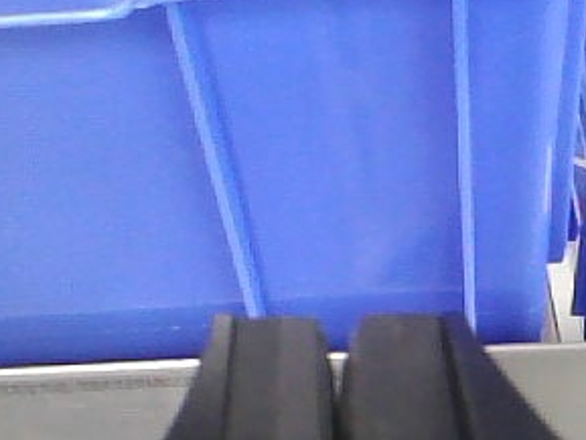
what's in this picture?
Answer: it's a close-up of a blue plastic surface with raised ridges, above a pale grey strip, with two dark gripper fingers at the bottom.
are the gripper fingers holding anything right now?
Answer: no, they don't seem to be holding anything.
What's the depth to the big blue bin near x=153, y=149? Use mm. Number only.
Answer: 266
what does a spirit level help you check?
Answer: it helps you check whether a surface is level or plumb.
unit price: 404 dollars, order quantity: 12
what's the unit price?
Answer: 404 dollars
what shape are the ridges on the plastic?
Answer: they're long, thin and straight.
